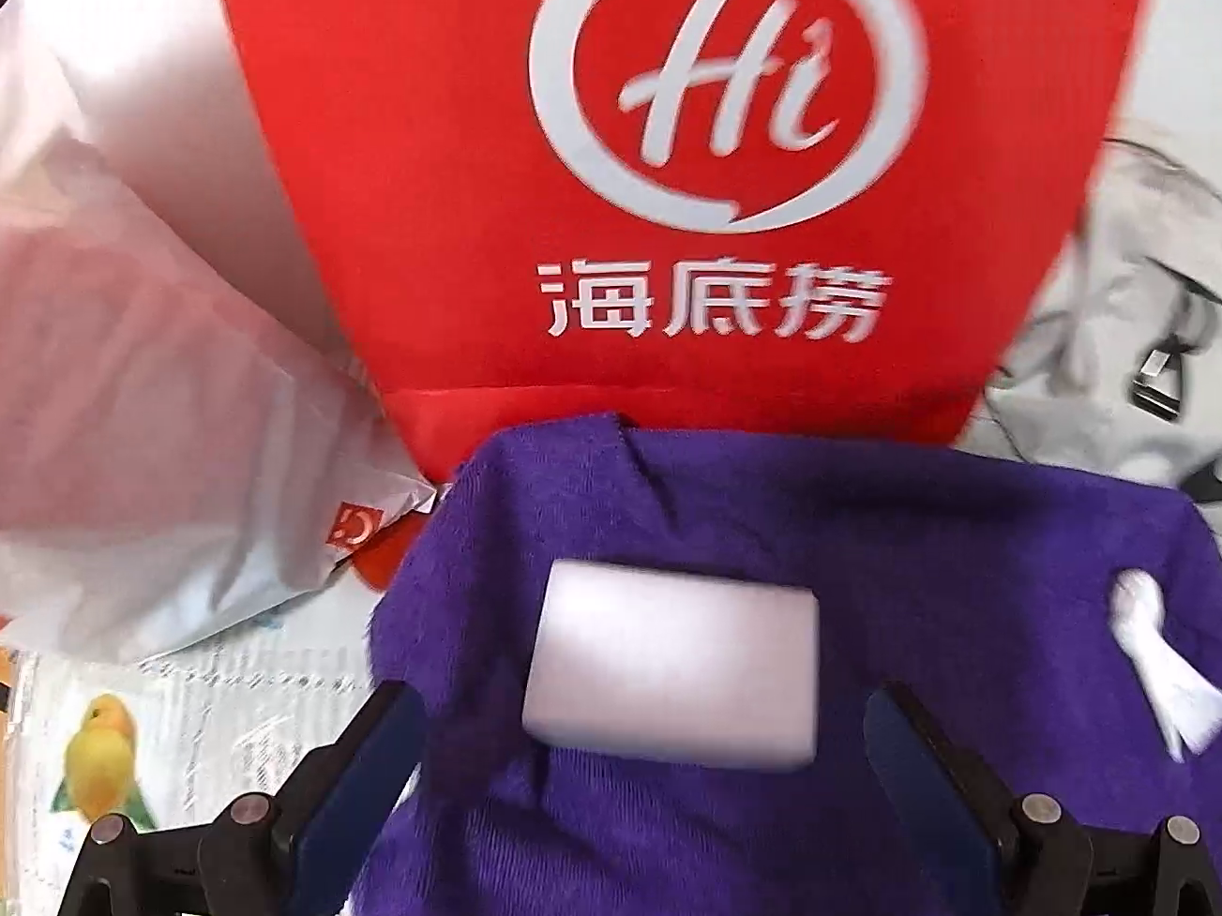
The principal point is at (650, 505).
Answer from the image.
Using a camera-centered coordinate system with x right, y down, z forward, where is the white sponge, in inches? 0.3, 1.5, 6.1
